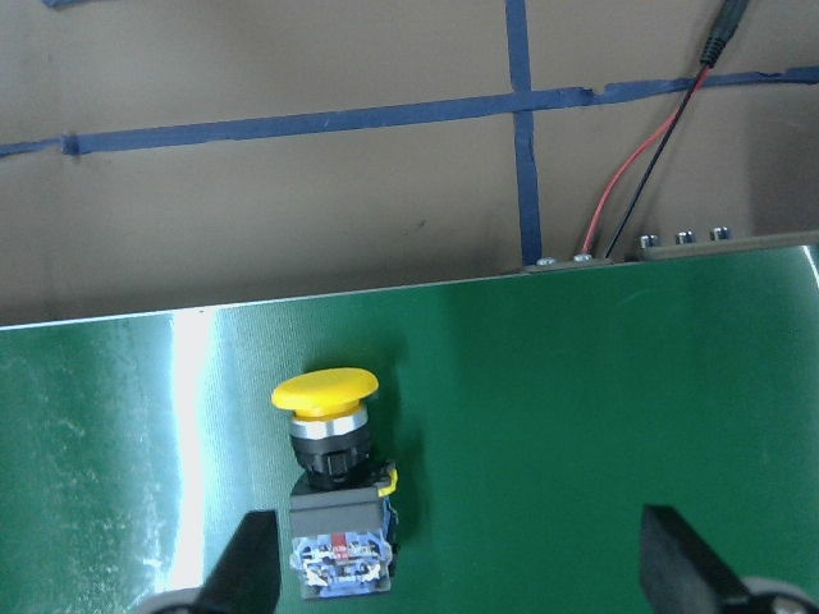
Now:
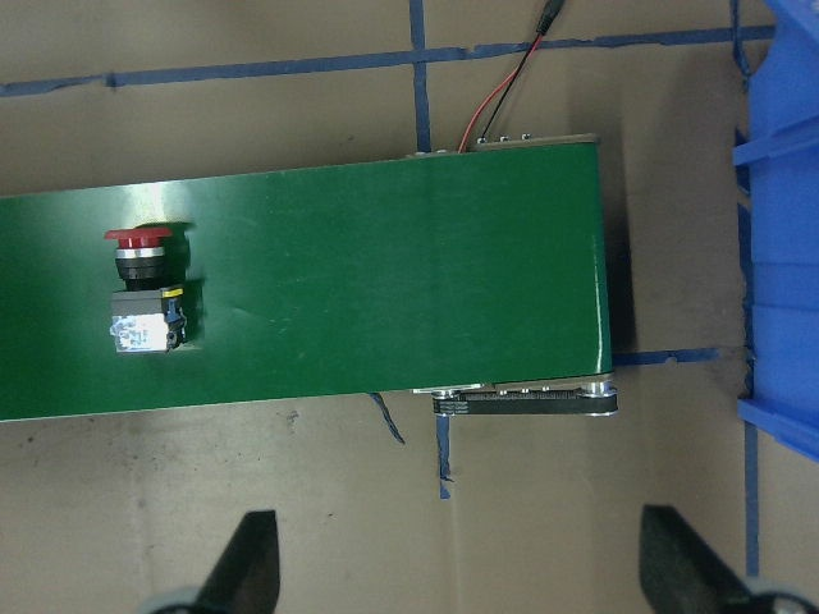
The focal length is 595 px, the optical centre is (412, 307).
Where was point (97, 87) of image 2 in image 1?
[53, 156]
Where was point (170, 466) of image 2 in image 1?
out of view
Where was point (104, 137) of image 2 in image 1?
[62, 227]
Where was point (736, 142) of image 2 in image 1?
out of view
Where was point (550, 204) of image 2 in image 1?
[771, 345]
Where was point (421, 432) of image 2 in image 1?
out of view
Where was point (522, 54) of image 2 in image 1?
[679, 95]
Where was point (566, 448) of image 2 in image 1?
out of view
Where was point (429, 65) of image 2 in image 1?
[537, 115]
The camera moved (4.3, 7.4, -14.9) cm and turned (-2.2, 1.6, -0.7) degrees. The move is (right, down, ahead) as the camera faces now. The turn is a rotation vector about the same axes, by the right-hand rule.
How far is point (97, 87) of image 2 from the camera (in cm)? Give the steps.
Match in image 1: (53, 156)
Lens distortion: small
Without the rotation = (53, 156) rotated by (2.2, -1.6, 0.7) degrees = (28, 124)
Parallax in x = 28 − 97 = -69 px
Pixels from centre = 28 − 412 = -384 px
Depth = (focal length × move right − pixels from centre × move ahead) / parallax = (595 × 4.3 − (-384) × (-14.9)) / (-69) = (2558.5 − 5721.6) / (-69) = -3163.1 / (-69) = 45.8 cm
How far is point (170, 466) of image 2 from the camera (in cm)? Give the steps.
Match in image 1: out of view, so can't triangulate
Depth by eye ≈ 47.6 cm
